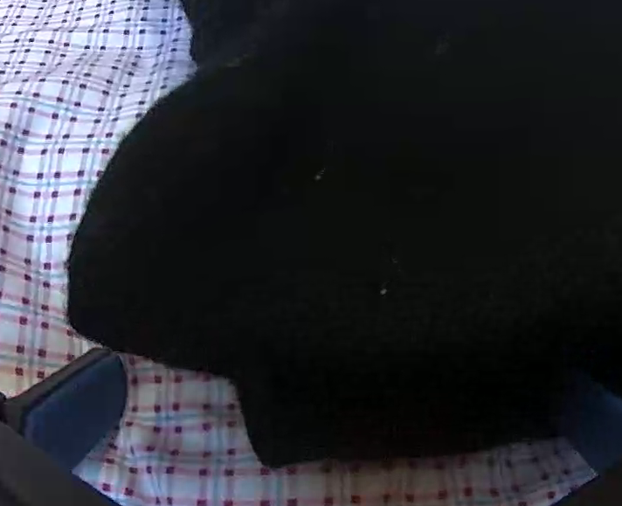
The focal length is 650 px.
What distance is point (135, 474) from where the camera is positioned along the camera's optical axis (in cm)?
12.6

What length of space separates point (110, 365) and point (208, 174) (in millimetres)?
46

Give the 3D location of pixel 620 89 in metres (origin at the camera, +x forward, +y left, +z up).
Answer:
(0.134, -0.071, 0.037)

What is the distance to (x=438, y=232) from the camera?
0.112 m

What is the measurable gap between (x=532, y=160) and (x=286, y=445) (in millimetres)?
72

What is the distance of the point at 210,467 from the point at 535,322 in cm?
7.1

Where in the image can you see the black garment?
(479, 146)

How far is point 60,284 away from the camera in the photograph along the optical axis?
149mm

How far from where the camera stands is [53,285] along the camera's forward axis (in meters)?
0.148

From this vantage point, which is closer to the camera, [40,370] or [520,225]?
[520,225]

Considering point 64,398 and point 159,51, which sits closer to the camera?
point 64,398

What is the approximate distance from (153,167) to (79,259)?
20 mm

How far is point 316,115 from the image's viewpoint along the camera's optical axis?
11.9 centimetres

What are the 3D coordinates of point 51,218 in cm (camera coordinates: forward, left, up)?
(15.7, 6.7, 0.8)

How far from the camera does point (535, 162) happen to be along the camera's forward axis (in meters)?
0.121

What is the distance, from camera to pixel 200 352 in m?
0.102

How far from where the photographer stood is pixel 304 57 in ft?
0.402
